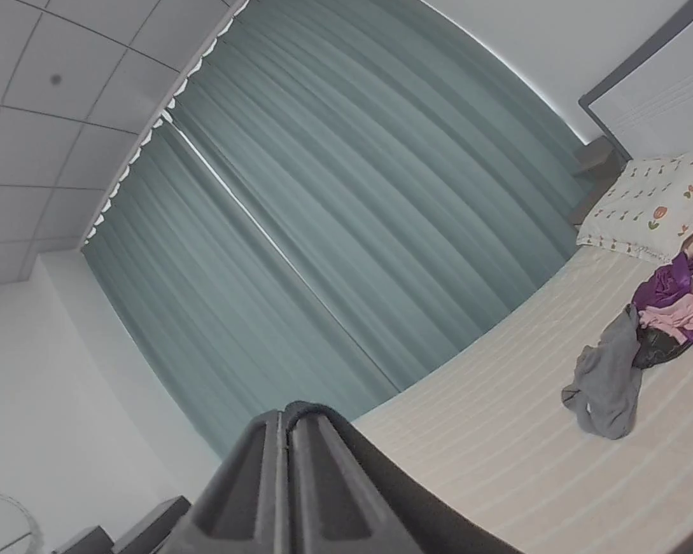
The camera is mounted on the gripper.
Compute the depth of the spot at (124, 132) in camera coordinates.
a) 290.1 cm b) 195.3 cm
b) 195.3 cm
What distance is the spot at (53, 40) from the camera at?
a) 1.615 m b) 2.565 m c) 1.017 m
c) 1.017 m
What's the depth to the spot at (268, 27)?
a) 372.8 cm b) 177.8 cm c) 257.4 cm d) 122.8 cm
b) 177.8 cm
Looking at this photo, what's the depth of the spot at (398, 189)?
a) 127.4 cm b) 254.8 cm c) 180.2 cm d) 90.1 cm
c) 180.2 cm
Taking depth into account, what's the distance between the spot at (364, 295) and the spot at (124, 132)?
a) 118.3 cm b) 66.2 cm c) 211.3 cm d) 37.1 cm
c) 211.3 cm
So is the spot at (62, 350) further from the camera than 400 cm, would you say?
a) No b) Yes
a) No
